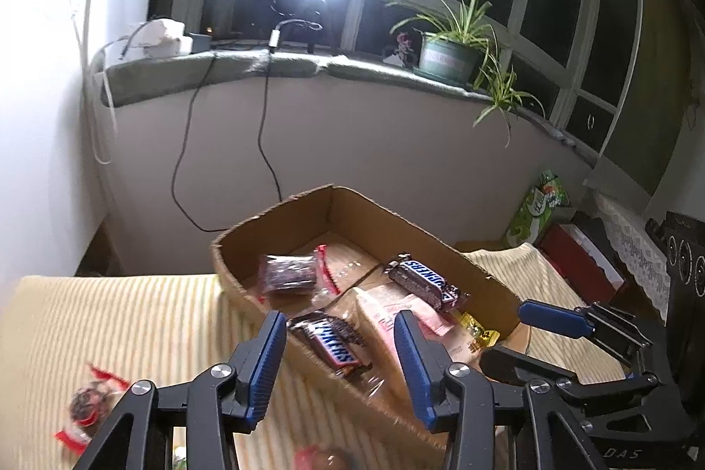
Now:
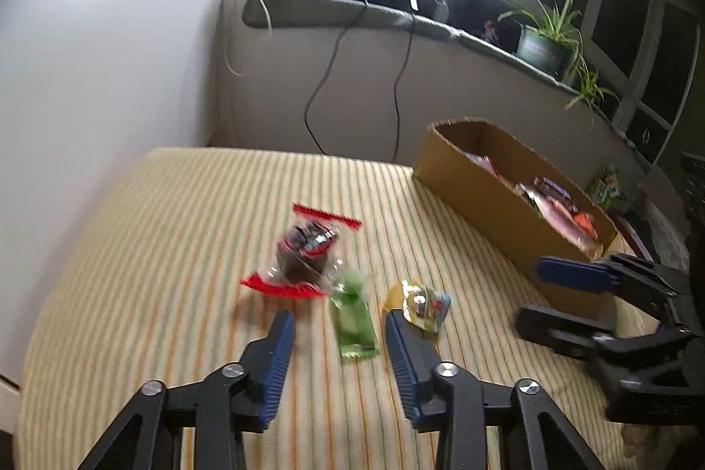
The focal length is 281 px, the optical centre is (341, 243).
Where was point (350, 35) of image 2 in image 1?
[204, 95]
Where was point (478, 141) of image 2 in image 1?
[328, 212]
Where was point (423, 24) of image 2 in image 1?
[282, 62]
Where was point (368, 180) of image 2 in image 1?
[167, 309]
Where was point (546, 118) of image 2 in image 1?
[458, 136]
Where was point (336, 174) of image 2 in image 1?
[140, 306]
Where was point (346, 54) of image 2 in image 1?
[202, 118]
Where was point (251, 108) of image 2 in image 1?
[127, 190]
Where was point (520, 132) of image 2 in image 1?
[427, 159]
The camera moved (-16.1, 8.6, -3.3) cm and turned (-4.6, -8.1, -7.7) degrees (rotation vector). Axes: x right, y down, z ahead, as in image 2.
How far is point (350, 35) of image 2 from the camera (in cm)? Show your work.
Match in image 1: (204, 95)
Lens distortion: too large to triangulate
Depth by eye ≈ 42.5 cm
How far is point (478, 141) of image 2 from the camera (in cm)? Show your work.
Match in image 1: (328, 212)
Lens distortion: too large to triangulate
Depth by eye ≈ 35.5 cm
